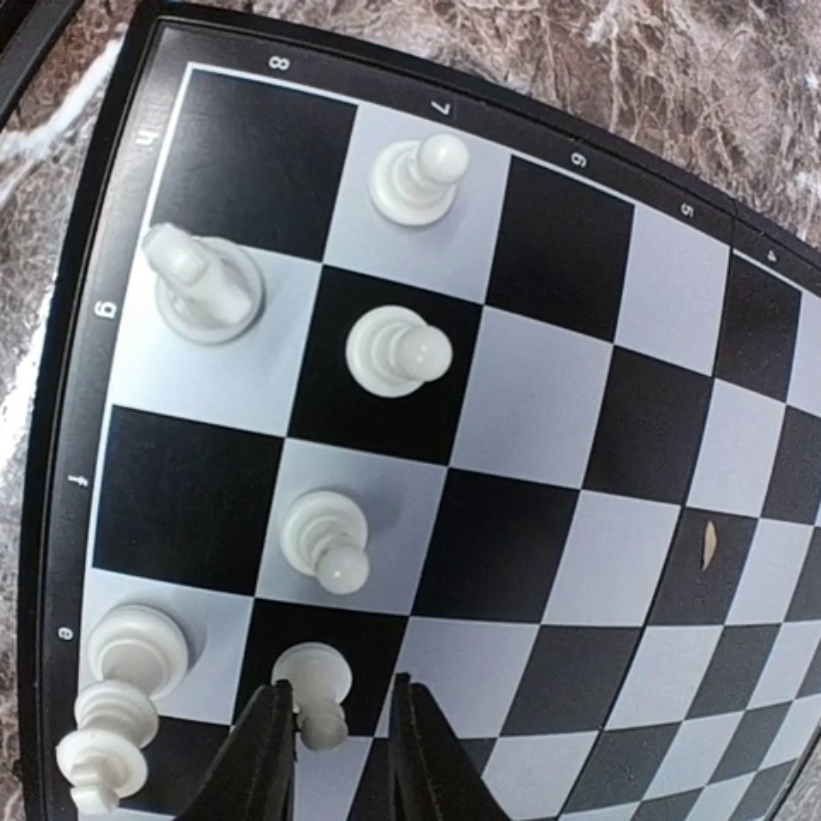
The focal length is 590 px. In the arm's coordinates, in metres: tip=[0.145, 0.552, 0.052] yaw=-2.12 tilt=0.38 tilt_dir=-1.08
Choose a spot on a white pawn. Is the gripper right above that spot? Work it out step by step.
White pawn: at (414, 178)
Going straight down, the gripper lands at: (340, 704)
Gap right in the image ≈ 0.013 m
Gap up in the image ≈ 0.089 m
Image right, in the arm's axes = (cos(yaw), sin(yaw)) = (cos(-2.12), sin(-2.12)) = (-0.522, -0.853)
Image up, in the arm's axes = (-sin(yaw), cos(yaw)) = (0.853, -0.522)
Move = gap right * image right + gap up * image up = 0.013 * (-0.522, -0.853) + 0.089 * (0.853, -0.522) = (0.069, -0.058) m
Target = tip + move = (0.145, 0.552) + (0.069, -0.058) = (0.214, 0.494) m
Length of the move = sqrt(0.069^2 + (-0.058)^2) = 0.090 m
Lined up (within 0.02 m)? 0.090 >= 0.02, so no
